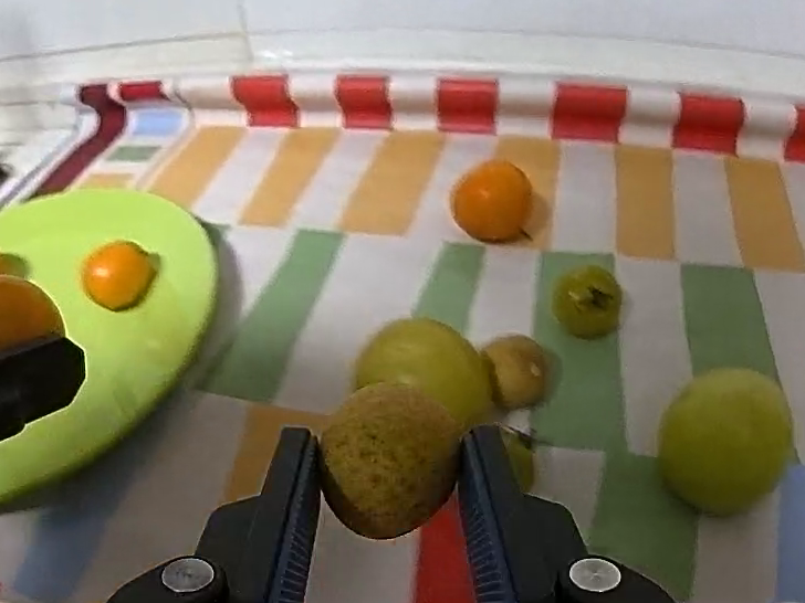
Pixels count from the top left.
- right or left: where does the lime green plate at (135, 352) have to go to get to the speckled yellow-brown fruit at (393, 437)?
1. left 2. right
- 2
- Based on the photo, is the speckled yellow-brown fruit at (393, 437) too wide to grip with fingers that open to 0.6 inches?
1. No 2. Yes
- 2
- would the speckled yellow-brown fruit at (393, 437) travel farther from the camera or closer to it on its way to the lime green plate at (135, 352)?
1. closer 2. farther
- 2
